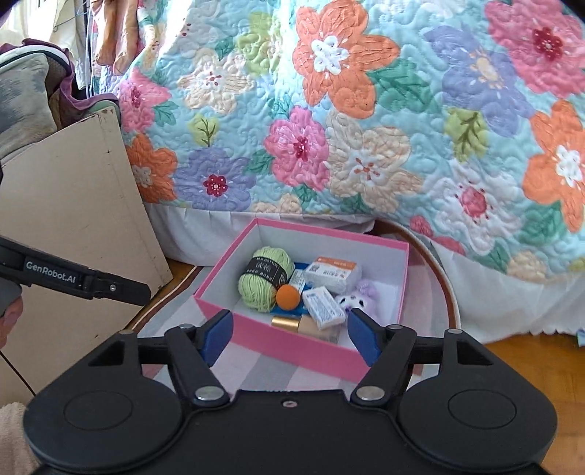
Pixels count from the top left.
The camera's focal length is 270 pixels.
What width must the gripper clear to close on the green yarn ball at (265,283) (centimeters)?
7 centimeters.
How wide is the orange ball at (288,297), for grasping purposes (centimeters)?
4 centimeters.
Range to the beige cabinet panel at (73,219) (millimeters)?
332 millimeters.
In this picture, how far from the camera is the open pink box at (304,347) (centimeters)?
34 centimeters.
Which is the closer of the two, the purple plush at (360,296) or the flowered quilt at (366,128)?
The flowered quilt.
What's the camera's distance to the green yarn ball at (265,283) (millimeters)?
442 millimeters.
